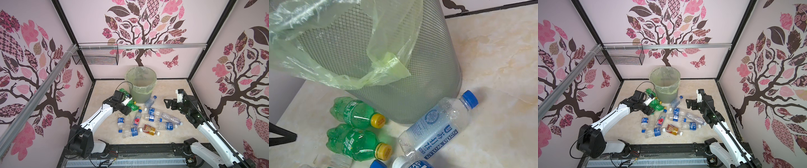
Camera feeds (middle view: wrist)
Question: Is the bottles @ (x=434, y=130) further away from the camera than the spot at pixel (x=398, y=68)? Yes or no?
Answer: yes

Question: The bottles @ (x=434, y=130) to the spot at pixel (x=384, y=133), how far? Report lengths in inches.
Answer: 6.9 in

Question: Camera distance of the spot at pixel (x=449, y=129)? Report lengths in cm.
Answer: 30.5 cm

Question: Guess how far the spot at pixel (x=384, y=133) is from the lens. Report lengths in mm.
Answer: 449 mm

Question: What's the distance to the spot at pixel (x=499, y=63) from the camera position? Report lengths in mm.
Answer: 365 mm

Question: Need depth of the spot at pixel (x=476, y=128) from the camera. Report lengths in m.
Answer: 0.321 m

